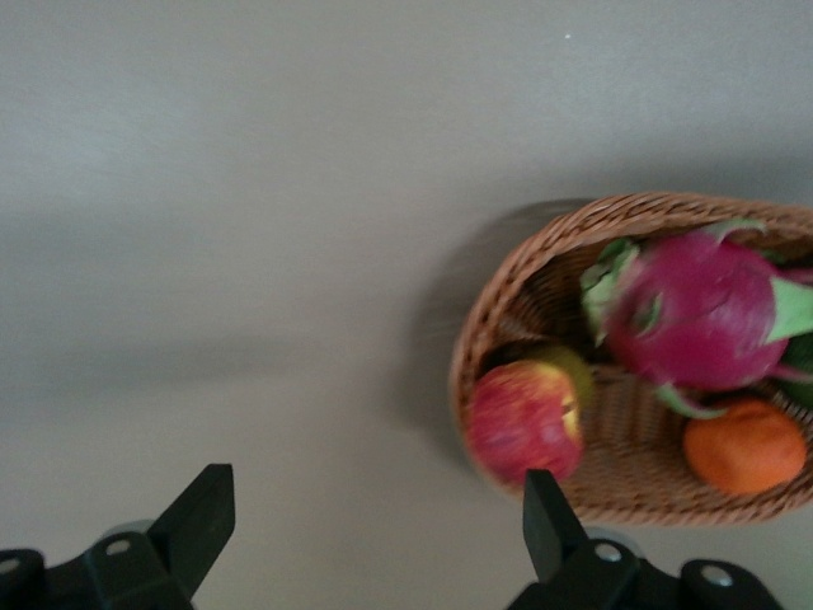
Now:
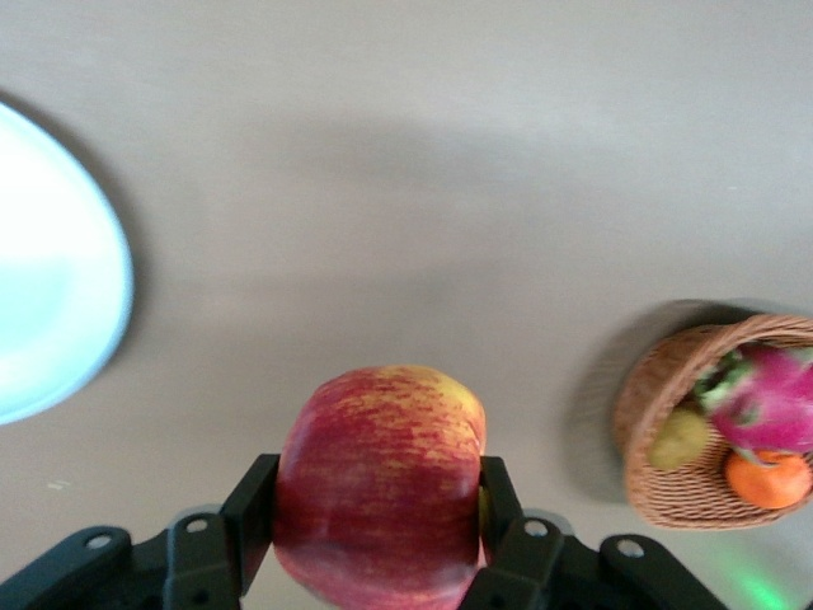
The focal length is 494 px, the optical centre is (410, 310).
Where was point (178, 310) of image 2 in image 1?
out of view
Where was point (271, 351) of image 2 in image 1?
[6, 294]
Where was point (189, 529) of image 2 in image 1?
on the gripper
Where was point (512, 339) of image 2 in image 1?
[293, 269]
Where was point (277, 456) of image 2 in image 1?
on the gripper
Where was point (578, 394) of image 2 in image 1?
[417, 338]
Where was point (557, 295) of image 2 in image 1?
[337, 209]
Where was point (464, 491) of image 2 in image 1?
moved
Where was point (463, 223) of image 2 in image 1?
[179, 130]
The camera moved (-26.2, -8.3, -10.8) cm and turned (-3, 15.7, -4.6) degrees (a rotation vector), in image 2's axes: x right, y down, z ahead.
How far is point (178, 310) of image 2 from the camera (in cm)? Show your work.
In image 1: out of view, so can't triangulate
Depth ≈ 33.0 cm
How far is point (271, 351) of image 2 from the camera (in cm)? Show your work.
In image 1: (6, 294)
Lens distortion: small
Corrected for the turn = (6, 294) rotated by (3, -15.7, 4.6) degrees = (-293, 207)
Disparity in x = -293 − 271 = -564 px
Pixels from centre = -293 − 410 = -703 px
Depth = (focal length × move right − pixels from centre × move ahead) ÷ disparity = (494 × (-26.2) − (-703) × (-10.8)) ÷ (-564) = (-12942.8 − 7592.4) ÷ (-564) = -20535.2 ÷ (-564) = 36.4 cm
